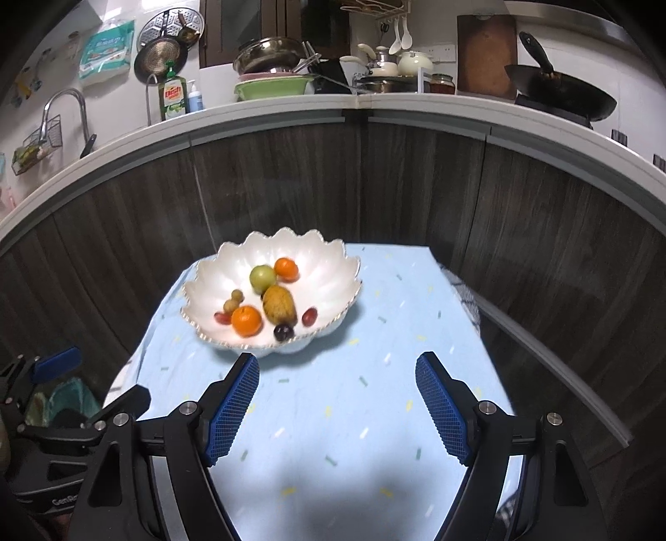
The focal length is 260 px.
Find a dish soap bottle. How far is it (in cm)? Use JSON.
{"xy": [174, 104], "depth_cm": 60.6}
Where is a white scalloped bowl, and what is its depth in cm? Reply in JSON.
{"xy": [327, 284], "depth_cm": 44.0}
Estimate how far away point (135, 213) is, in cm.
43.0
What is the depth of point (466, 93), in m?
0.70
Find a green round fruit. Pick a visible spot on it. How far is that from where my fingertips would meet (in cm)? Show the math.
Where the fingertips would meet: pixel (339, 357), depth ≈ 12.9 cm
Green round fruit: pixel (262, 276), depth ≈ 40.9 cm
Ahead = object depth - fingertip depth = 40.9 - 12.9 = 28.0 cm
Right of the fingertips ≈ -12.3 cm
Down from the fingertips ≈ -5.2 cm
Straight-line distance = √(ahead² + right² + down²) = √(28.0² + (-12.3)² + (-5.2)²) = 31.0 cm
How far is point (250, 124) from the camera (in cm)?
47.1
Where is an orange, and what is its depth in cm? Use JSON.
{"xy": [246, 318], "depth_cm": 34.6}
